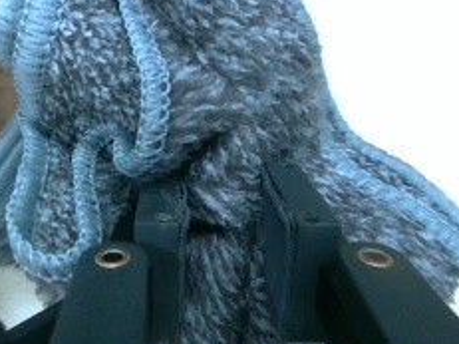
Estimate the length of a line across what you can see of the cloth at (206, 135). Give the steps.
True size ~ 7.9 cm
Opposite edges: (25, 270), (319, 53)
Size in the image = sqrt((319 - 25)**2 + (270 - 53)**2) = 365 px
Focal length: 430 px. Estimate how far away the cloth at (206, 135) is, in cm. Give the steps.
Depth = focal length * true size / size in the image = 430 * 7.9 / 365 = 9.3 cm
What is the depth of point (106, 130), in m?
0.089
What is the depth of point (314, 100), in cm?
9.8
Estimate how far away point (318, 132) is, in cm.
10.5
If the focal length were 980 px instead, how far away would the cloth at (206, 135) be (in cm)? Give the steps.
Depth = focal length * true size / size in the image = 980 * 7.9 / 365 = 21.2 cm
